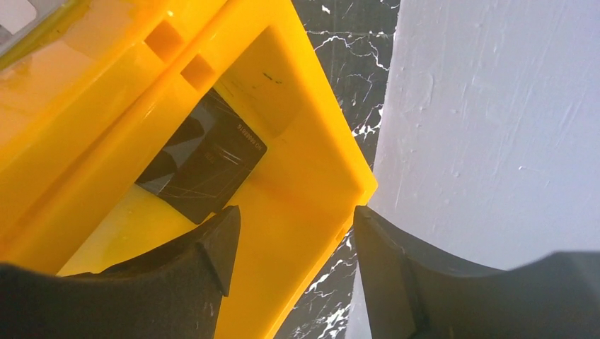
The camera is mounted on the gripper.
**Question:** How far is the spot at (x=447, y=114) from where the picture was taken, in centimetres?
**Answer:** 25.6 centimetres

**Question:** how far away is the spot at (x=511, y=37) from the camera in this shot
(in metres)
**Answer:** 0.209 metres

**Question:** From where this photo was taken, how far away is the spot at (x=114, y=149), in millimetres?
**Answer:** 68 millimetres

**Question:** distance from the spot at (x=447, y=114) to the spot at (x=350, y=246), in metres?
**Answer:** 0.177 metres

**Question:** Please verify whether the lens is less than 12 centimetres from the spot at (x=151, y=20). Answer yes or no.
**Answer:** yes

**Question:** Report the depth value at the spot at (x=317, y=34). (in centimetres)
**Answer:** 20.3 centimetres

